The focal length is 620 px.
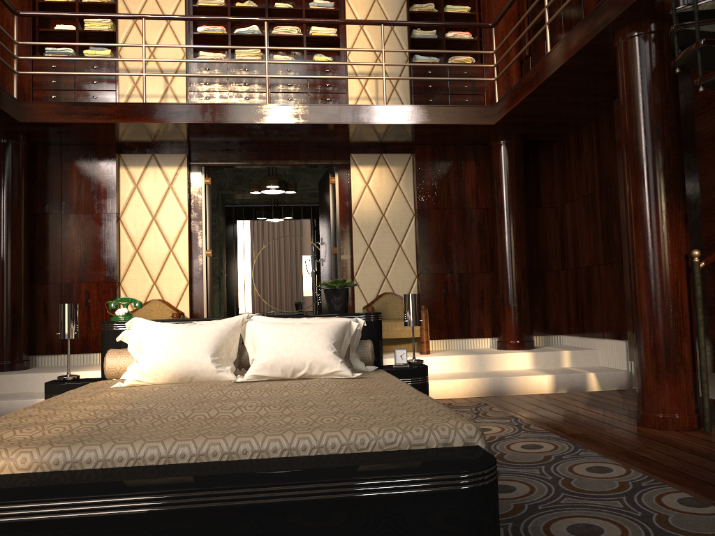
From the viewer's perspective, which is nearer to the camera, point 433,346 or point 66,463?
point 66,463

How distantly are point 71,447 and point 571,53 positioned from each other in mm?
3572

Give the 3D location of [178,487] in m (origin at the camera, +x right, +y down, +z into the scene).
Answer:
(-0.37, 0.46, 1.29)

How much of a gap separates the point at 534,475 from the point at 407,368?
975mm

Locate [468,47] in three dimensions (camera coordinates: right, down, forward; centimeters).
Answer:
(114, -227, 639)

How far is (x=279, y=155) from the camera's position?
5882mm

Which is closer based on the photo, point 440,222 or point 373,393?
point 373,393

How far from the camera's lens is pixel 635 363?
342 cm

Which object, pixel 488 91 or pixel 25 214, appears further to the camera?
pixel 488 91

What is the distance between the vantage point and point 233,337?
280 cm

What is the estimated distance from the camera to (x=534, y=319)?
584 centimetres

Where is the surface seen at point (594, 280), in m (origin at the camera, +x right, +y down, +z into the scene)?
(2.00, 0.10, 5.22)

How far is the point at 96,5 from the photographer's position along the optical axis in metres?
5.81

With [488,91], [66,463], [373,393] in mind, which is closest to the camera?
[66,463]

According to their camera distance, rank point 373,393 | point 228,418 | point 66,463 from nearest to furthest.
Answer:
point 66,463
point 228,418
point 373,393

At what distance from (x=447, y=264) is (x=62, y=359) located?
3.51m

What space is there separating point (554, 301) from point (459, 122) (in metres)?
1.97

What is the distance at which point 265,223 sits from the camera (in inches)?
299

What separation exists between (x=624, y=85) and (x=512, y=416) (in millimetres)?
2016

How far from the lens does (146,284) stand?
552 centimetres

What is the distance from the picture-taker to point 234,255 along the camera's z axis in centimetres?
753

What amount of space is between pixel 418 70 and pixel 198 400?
4.67 metres

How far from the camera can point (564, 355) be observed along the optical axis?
204 inches
